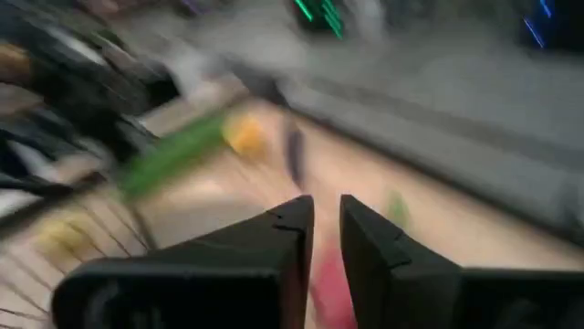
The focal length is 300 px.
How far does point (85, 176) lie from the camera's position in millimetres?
688

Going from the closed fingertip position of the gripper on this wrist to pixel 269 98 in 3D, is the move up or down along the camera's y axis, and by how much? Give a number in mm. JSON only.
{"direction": "up", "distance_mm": 189}

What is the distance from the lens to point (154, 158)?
61.5 centimetres

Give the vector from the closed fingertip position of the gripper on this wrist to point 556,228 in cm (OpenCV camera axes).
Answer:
(29.1, 5.4, 22.5)

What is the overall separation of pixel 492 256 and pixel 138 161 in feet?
2.015

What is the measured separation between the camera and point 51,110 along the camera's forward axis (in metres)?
0.504

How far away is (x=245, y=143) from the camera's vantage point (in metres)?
0.612

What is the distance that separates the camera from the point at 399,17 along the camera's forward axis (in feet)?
10.668

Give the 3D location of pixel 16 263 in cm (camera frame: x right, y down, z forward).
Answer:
(-48.1, 17.3, 51.0)

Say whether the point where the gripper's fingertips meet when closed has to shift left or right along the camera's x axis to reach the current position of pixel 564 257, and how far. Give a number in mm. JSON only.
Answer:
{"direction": "right", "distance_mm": 277}

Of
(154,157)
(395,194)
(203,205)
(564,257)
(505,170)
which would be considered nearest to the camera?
(564,257)

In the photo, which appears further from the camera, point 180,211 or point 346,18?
point 346,18

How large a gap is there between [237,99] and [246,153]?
259 mm

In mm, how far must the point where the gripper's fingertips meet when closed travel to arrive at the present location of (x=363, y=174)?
388

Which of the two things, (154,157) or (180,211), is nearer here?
(180,211)

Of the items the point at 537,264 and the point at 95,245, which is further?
the point at 95,245

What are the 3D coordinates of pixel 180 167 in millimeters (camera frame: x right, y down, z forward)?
(-241, 7, 631)

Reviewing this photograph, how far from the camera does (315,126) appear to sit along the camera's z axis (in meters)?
0.630

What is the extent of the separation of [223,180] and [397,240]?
510 mm

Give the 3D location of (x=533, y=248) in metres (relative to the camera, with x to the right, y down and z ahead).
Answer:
(0.268, 0.093, 0.325)

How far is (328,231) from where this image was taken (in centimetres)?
40.9

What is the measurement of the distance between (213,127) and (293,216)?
2.050 ft

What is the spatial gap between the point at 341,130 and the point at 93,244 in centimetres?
49.3

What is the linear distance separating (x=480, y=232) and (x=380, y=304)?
14.29 inches

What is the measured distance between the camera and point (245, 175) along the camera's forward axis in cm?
55.4

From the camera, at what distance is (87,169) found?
2.299 ft

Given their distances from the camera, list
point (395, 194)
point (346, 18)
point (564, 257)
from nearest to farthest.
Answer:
point (564, 257)
point (395, 194)
point (346, 18)
